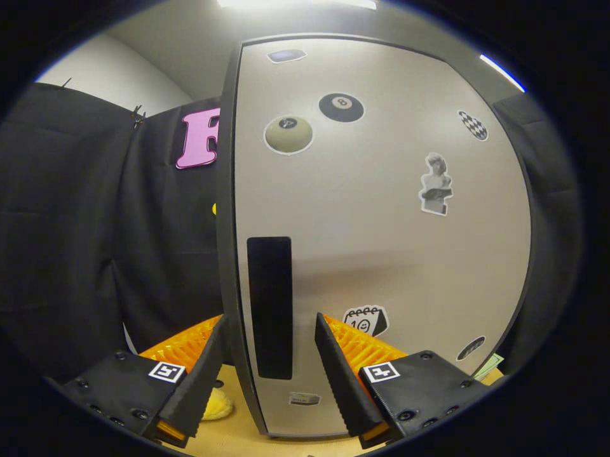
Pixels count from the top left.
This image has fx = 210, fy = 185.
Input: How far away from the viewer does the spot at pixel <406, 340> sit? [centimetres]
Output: Around 15.4 centimetres.
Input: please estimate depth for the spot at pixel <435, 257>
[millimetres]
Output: About 155 millimetres.
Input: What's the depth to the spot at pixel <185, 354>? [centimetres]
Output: That's 6.7 centimetres.
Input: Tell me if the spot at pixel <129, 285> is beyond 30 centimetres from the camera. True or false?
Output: True.
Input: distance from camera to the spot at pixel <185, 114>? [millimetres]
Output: The spot at pixel <185, 114> sits about 699 millimetres away.
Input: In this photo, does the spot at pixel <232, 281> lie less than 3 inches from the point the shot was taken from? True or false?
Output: False.
